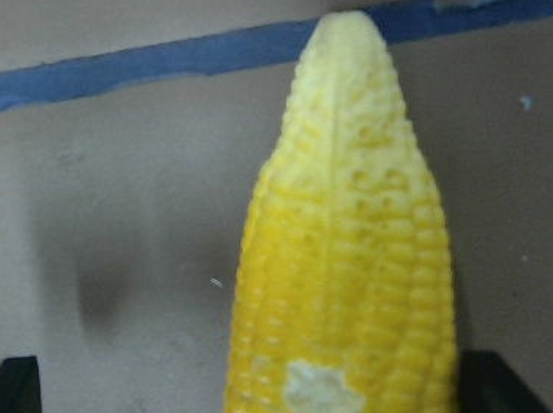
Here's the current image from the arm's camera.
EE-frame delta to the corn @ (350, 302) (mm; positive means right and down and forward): [18, -27, -29]
